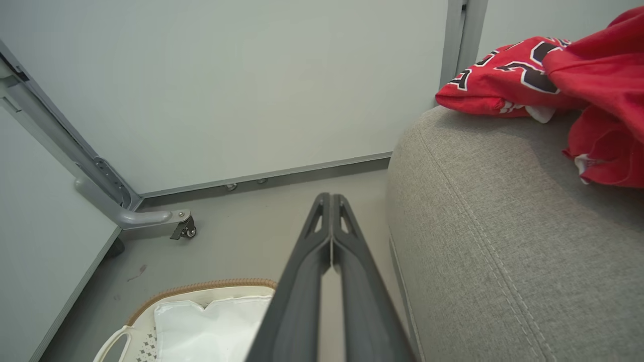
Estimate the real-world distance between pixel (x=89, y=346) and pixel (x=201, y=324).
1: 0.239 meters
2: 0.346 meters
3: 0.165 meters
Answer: 2
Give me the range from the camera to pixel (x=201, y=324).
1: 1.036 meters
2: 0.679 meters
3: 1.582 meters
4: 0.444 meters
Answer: 4
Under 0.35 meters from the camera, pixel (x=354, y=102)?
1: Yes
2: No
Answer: 2
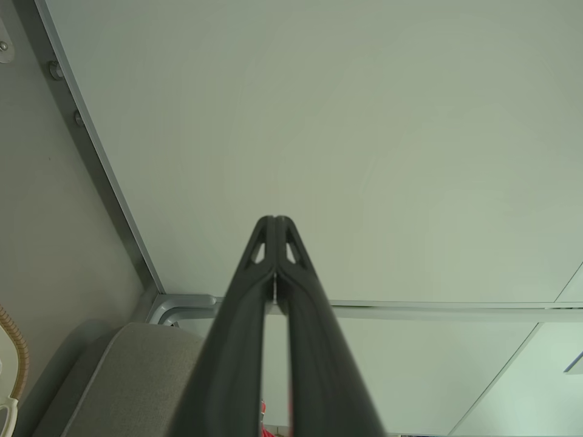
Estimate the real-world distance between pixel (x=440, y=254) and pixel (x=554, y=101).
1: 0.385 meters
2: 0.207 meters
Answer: 1
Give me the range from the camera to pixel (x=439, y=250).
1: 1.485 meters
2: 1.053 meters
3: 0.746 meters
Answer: 3
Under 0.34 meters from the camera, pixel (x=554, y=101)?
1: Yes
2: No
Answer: 2
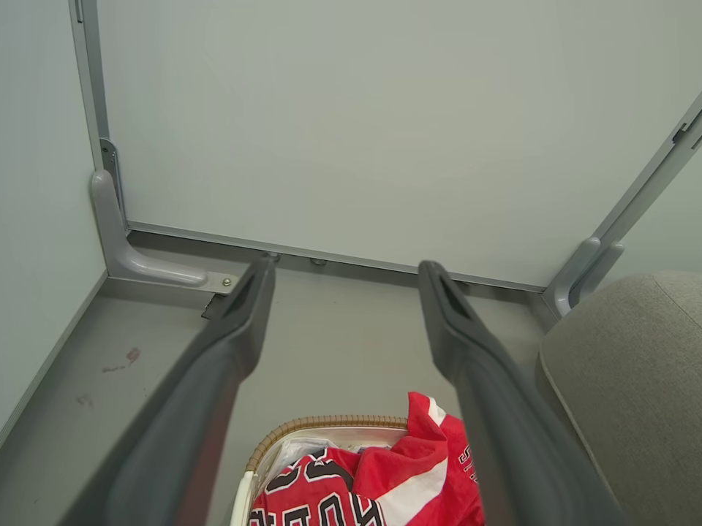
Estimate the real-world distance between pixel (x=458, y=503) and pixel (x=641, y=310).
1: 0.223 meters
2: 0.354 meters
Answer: 2
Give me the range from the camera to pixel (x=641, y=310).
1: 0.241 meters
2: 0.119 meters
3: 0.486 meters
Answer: 3
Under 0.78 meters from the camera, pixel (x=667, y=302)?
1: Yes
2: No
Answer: 1
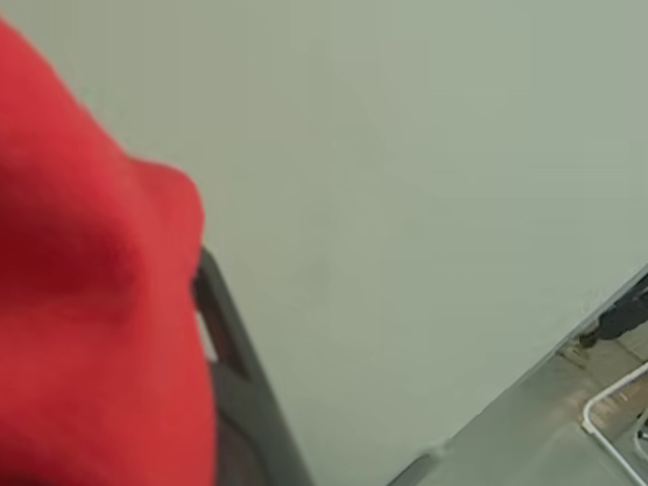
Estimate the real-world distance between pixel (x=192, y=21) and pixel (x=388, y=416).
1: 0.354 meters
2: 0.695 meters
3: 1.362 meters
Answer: 2
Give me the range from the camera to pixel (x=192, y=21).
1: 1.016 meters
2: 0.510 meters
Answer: 2
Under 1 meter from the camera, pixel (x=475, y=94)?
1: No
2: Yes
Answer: 2
